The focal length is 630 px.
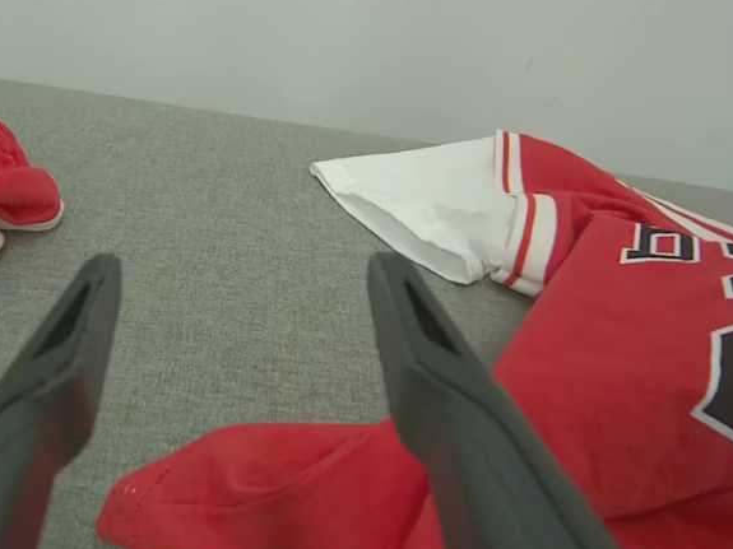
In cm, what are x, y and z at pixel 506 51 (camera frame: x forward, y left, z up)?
(59.6, -12.6, 20.7)

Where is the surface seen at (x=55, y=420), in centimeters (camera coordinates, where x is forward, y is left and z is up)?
(7.7, 4.2, -2.0)

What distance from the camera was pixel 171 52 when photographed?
546 mm

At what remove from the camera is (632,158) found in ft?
2.207

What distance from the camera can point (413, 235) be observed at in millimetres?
308

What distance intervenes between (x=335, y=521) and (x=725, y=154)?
2.187 ft

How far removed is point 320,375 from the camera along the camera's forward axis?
0.741ft

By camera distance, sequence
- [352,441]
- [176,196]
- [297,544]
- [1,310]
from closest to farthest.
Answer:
[297,544] < [352,441] < [1,310] < [176,196]

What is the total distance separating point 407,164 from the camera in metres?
0.354

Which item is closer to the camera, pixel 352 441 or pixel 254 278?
pixel 352 441

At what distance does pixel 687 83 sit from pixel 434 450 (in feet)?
2.161

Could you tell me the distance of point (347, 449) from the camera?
168 millimetres

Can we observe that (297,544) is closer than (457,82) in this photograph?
Yes

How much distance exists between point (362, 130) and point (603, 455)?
1.530 ft

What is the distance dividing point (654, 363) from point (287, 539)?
127 mm

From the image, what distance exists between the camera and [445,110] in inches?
24.31

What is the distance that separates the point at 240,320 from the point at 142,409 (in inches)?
2.21

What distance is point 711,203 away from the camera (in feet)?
1.549

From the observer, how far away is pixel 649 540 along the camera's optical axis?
0.665ft

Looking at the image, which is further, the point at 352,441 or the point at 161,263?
the point at 161,263

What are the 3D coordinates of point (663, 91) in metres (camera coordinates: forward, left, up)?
(0.638, -0.277, 0.175)

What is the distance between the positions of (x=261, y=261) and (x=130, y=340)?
74mm

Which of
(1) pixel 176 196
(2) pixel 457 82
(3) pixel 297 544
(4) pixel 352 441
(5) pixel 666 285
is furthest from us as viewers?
(2) pixel 457 82
